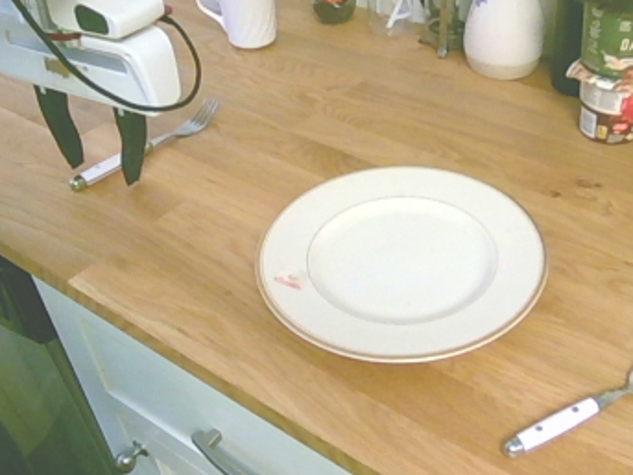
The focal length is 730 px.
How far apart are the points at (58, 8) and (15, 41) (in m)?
0.11
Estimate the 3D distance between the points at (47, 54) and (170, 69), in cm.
12.2
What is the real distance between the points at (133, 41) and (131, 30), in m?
0.01
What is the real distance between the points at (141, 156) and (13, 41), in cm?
15.5
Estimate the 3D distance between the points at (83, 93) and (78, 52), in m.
0.04
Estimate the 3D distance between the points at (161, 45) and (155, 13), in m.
0.03
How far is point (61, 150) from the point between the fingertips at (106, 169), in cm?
4.8
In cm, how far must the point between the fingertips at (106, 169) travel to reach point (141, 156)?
5.9
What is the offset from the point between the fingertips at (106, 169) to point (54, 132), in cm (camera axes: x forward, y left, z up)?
-1.7, 4.6, 3.7
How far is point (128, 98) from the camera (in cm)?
66.8
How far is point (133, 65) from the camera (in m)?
0.64
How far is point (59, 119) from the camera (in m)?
0.74
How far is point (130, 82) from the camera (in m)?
0.66
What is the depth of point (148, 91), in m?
0.65
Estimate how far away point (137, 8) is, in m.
0.63
